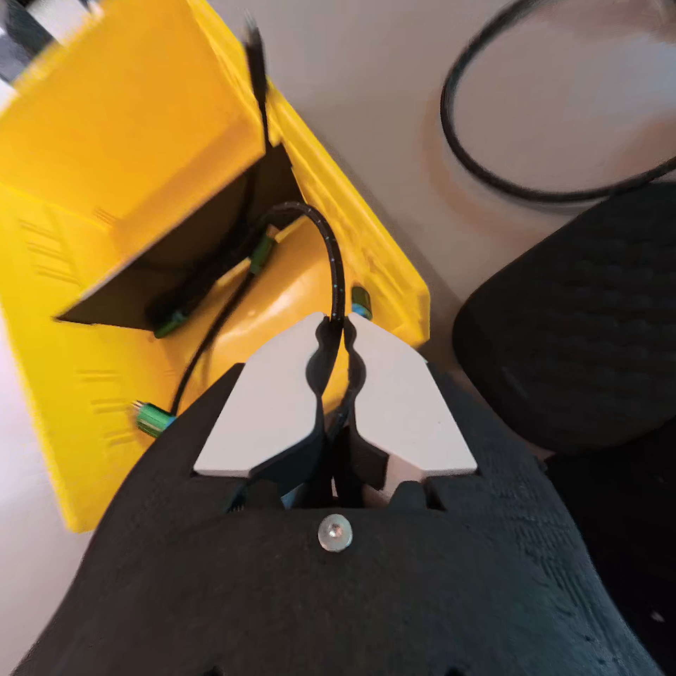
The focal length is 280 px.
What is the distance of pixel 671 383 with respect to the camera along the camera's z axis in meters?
0.164

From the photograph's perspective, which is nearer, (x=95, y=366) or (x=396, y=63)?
(x=95, y=366)

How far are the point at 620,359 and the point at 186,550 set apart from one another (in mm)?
232

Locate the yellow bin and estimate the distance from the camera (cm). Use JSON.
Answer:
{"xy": [110, 128], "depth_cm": 23.5}

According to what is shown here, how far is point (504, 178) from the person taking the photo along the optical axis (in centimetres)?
22.0

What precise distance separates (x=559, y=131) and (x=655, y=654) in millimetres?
339

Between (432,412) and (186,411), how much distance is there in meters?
0.067

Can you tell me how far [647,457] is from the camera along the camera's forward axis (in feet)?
0.569

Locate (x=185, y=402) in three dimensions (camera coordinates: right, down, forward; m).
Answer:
(-0.136, 0.057, 0.252)

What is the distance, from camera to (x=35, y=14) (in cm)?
38.2

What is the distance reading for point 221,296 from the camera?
26.0 centimetres

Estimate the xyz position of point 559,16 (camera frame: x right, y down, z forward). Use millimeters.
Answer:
(177, -257, 226)

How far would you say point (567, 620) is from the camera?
4.0cm

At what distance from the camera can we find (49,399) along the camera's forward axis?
164 mm

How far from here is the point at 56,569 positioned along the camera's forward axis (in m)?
0.272

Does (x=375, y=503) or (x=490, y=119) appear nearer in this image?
(x=375, y=503)

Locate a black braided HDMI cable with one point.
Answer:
(331, 249)

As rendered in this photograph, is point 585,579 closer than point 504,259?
Yes

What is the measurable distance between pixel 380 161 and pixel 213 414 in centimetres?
25.1
